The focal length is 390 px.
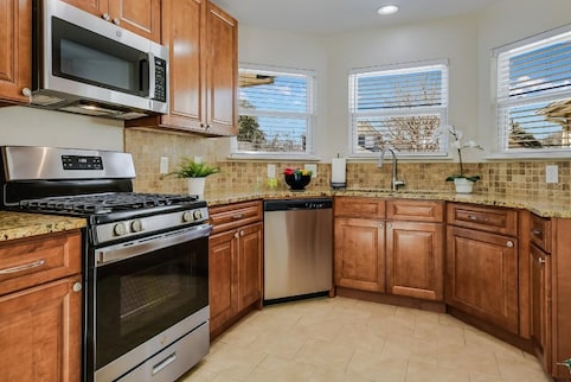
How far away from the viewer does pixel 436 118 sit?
11.5ft

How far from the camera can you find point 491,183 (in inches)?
125

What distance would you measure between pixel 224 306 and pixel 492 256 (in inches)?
69.7

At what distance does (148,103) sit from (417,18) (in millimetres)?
2482

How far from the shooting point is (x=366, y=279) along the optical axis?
319cm

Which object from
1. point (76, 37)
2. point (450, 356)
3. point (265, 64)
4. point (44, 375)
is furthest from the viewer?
point (265, 64)

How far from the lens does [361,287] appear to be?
3.21 m

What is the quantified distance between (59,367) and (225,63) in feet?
7.24

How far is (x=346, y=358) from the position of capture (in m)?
2.30

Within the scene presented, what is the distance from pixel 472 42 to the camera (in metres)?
3.27

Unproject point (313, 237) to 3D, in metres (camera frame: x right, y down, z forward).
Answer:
(0.22, 0.38, 3.18)

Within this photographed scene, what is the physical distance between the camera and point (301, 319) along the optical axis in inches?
113

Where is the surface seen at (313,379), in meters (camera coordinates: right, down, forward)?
(0.14, 0.98, 2.09)

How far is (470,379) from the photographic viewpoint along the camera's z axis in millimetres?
2113

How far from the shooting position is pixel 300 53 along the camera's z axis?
146 inches

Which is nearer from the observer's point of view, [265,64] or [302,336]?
[302,336]

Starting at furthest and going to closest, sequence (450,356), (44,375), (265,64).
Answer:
(265,64)
(450,356)
(44,375)

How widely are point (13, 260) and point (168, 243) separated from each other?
2.25ft

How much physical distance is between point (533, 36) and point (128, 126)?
2898mm

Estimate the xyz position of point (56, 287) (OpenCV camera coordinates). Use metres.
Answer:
(-0.83, 0.35, 1.40)

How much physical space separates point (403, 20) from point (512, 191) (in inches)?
67.1

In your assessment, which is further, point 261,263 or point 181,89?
point 261,263

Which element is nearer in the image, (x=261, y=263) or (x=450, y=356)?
(x=450, y=356)
